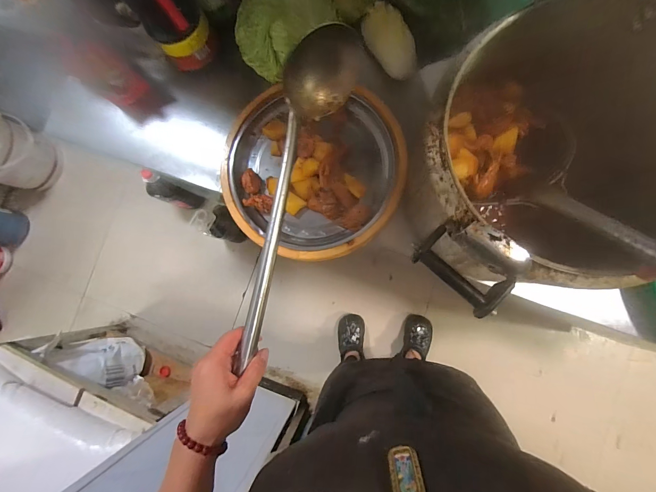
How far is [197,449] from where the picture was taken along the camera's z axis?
32.0 cm

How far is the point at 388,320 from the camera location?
145.3 centimetres

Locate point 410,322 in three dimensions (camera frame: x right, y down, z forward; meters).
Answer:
(0.380, 0.353, 1.430)

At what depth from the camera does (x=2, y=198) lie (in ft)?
6.000

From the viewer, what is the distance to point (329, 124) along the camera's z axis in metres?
0.609

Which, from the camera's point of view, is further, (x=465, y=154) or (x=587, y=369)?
(x=587, y=369)

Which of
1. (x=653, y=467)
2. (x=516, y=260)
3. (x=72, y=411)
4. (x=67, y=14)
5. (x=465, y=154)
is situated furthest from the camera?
(x=653, y=467)

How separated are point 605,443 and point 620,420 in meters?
0.116

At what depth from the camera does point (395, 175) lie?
60.1cm

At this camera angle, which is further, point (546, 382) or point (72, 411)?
point (546, 382)

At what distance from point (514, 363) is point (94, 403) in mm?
1667

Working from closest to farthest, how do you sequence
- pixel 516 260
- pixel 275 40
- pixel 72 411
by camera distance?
pixel 516 260 → pixel 275 40 → pixel 72 411

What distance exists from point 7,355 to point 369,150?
1351 millimetres

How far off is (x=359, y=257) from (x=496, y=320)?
2.357 ft

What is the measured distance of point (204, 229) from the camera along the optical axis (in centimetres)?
129.0

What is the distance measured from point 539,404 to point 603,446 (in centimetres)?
28.5

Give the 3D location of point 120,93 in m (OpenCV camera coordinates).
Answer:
(-0.477, -0.351, 0.717)

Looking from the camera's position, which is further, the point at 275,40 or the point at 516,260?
the point at 275,40

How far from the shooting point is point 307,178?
2.014 feet

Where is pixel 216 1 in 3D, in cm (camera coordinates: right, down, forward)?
(-23.1, -50.7, 64.6)

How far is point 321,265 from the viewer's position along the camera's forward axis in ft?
4.813

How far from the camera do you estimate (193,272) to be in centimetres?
180.7

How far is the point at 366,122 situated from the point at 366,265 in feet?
2.985
